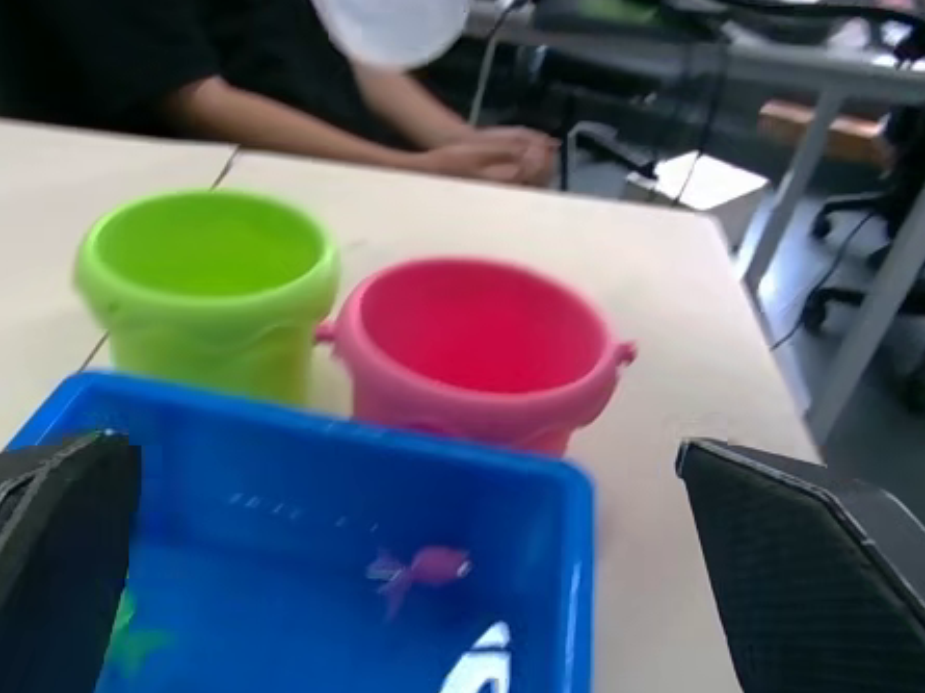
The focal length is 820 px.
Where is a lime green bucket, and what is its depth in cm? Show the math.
Pixel: (225, 306)
Opposite edges: (78, 260), (328, 311)
Size in the image = √((328 − 78)² + (311 − 260)²) = 255 px
Physical size ≈ 11.0 cm
Distance = focal length × physical size ÷ size in the image = 820 × 11.0 ÷ 255 = 35.4 cm
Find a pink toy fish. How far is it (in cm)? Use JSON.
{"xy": [439, 567], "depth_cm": 32.5}
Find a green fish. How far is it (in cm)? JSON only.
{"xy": [129, 646], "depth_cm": 30.2}
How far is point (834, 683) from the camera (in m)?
0.069
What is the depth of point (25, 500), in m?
0.071
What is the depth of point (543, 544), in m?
0.304
